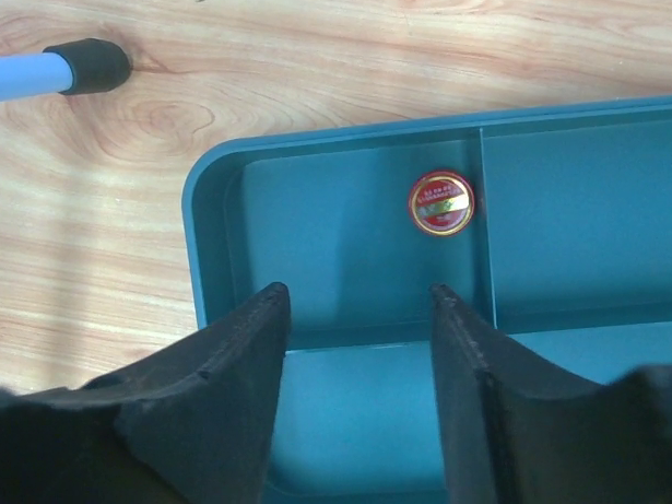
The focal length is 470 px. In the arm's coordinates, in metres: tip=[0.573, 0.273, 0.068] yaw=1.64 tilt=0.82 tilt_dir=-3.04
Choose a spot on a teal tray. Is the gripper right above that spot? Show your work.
Teal tray: at (631, 255)
Where the gripper would land: (363, 277)
Offset right in the image: about 0.107 m
Offset up in the image: about 0.009 m
Image right, in the arm's axes = (cos(yaw), sin(yaw)) = (cos(1.64), sin(1.64)) = (-0.069, 0.998)
Image up, in the arm's axes = (-sin(yaw), cos(yaw)) = (-0.998, -0.069)
Move = offset right * image right + offset up * image up = 0.107 * (-0.069, 0.998) + 0.009 * (-0.998, -0.069) = (-0.016, 0.106) m
New position = tip + move = (0.573, 0.273) + (-0.016, 0.106) = (0.557, 0.379) m
Length of the move = sqrt((-0.016)^2 + 0.106^2) = 0.107 m
Lined up (within 0.02 m)? 0.107 >= 0.02, so no
